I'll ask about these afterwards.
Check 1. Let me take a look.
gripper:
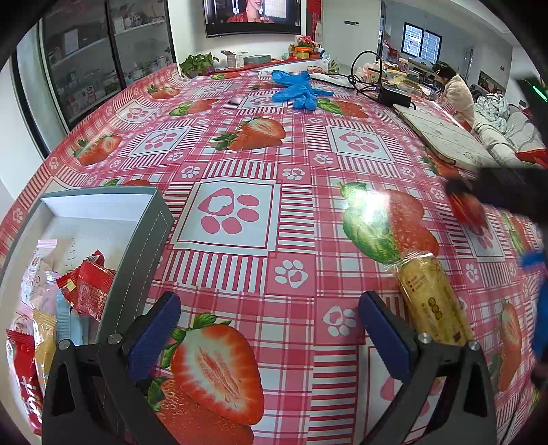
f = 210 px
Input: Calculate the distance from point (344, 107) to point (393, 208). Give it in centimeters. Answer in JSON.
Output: {"result_cm": 22.5}
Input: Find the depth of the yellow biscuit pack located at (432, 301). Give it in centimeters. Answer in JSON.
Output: {"result_cm": 9.1}
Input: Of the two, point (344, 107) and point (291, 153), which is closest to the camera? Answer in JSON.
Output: {"result": "point (291, 153)"}
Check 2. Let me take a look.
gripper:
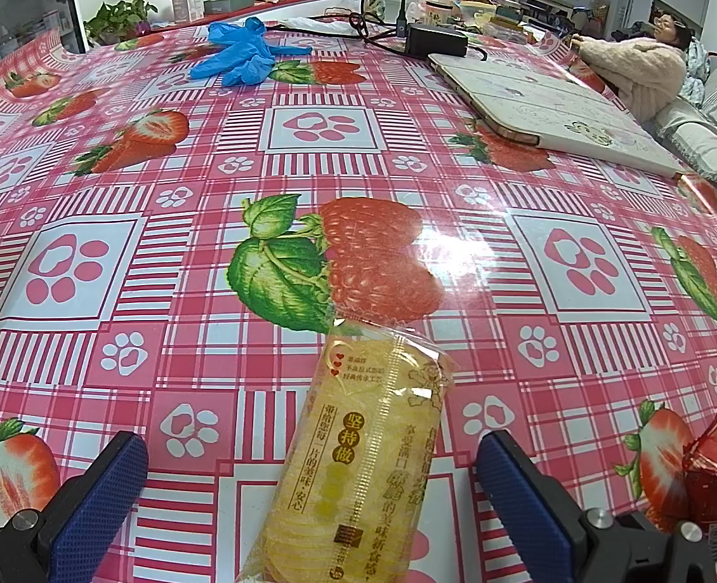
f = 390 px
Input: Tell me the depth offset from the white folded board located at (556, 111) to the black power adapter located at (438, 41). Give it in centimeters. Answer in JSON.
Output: {"result_cm": 6.6}
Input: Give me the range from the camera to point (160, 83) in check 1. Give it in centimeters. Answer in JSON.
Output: {"result_cm": 36.4}
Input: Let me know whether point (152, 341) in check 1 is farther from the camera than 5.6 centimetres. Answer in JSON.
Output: {"result": true}
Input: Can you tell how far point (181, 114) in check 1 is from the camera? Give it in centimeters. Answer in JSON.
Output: {"result_cm": 28.4}
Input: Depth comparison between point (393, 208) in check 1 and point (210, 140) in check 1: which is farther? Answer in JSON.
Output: {"result": "point (210, 140) in check 1"}
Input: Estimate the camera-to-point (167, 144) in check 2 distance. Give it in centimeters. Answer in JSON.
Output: {"result_cm": 21.4}
